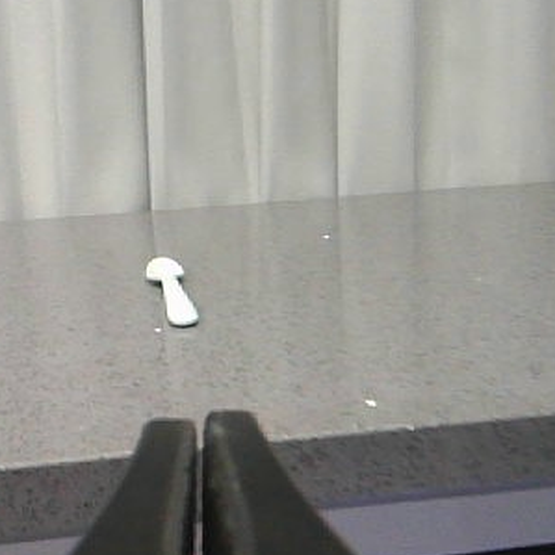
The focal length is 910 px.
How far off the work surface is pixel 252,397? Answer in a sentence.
Its height is 0.0 centimeters.
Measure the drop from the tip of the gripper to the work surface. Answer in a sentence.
The tips are 15.8 centimeters up.
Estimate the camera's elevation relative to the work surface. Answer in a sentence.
It's 21.6 centimeters up.
